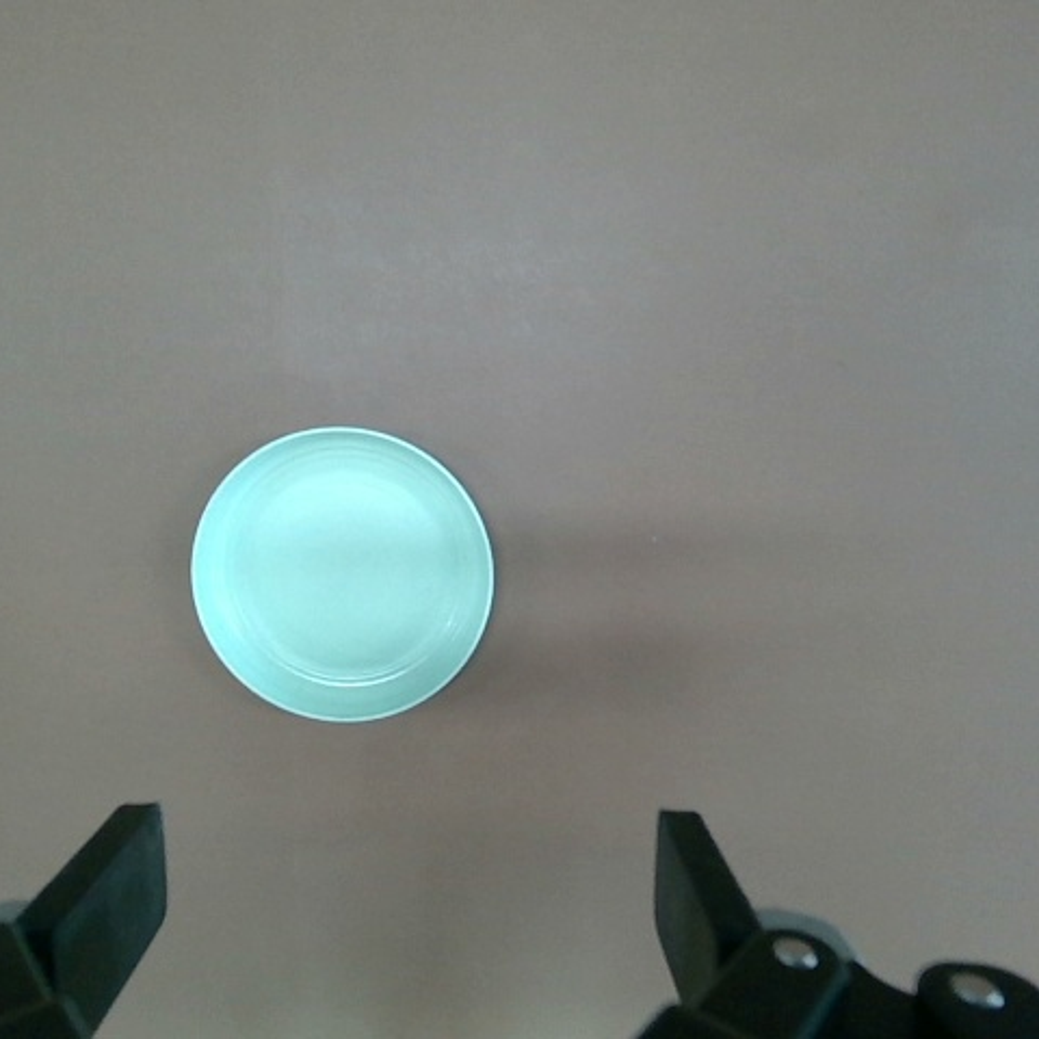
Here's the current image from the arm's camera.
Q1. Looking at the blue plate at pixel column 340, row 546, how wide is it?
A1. About 19.7cm.

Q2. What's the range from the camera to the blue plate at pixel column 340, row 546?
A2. The camera is 56.7cm from the blue plate at pixel column 340, row 546.

